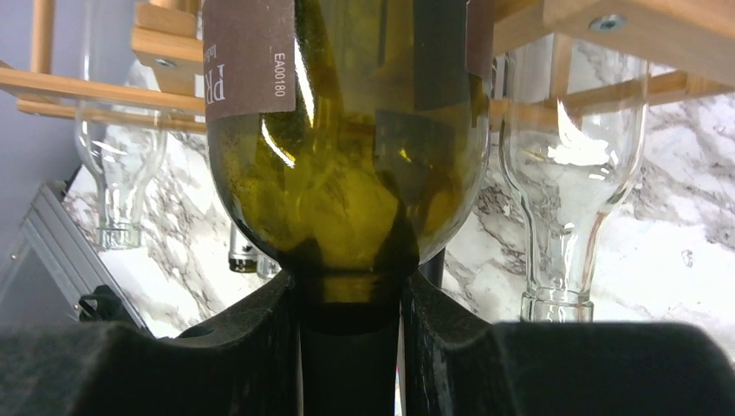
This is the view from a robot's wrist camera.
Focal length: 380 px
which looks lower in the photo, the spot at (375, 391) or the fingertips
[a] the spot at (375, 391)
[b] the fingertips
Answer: [a]
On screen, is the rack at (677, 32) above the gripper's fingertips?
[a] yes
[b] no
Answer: [a]
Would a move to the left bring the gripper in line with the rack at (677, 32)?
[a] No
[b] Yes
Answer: [a]
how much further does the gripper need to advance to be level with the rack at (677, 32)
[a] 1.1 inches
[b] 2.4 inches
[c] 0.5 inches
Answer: [c]
